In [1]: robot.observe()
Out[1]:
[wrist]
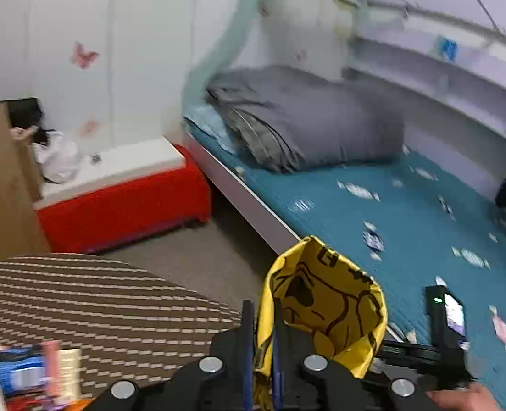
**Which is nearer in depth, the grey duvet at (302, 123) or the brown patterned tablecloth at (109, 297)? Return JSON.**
{"estimate": "brown patterned tablecloth"}

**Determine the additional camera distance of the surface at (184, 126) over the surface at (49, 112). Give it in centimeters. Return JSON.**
{"estimate_cm": 42.9}

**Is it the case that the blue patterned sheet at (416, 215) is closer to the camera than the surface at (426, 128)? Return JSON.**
{"estimate": true}

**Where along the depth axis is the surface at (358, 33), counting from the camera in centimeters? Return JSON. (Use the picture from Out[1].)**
{"estimate_cm": 157.8}

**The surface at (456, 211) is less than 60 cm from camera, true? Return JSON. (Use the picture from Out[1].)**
{"estimate": false}

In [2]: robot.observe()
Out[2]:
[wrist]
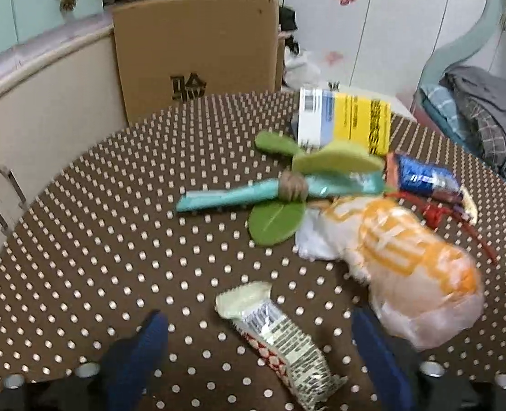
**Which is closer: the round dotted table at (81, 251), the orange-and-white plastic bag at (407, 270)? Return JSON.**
{"estimate": "orange-and-white plastic bag"}

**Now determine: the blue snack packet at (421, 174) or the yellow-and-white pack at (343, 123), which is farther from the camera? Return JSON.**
{"estimate": "yellow-and-white pack"}

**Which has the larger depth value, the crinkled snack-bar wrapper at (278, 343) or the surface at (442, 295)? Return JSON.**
{"estimate": "crinkled snack-bar wrapper at (278, 343)"}

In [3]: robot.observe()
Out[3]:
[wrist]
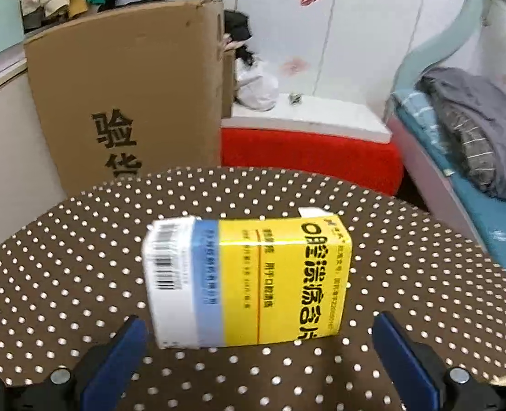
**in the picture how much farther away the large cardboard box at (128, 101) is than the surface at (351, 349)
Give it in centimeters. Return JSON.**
{"estimate_cm": 41.2}

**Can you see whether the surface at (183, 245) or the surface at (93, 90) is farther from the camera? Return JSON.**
{"estimate": "surface at (93, 90)"}

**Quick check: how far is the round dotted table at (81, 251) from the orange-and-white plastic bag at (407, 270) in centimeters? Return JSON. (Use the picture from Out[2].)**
{"estimate_cm": 19.0}

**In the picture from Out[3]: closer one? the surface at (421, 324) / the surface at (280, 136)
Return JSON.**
{"estimate": "surface at (421, 324)"}

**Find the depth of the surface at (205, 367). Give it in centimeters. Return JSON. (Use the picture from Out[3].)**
{"estimate_cm": 11.9}

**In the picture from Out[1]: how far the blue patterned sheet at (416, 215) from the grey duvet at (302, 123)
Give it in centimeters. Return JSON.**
{"estimate_cm": 55.0}

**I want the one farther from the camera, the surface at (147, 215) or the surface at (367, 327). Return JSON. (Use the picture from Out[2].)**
{"estimate": "surface at (147, 215)"}

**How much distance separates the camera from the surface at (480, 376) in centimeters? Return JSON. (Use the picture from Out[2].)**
{"estimate_cm": 10.4}

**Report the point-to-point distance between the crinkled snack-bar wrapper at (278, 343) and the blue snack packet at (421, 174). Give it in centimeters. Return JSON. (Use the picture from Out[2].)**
{"estimate_cm": 18.6}

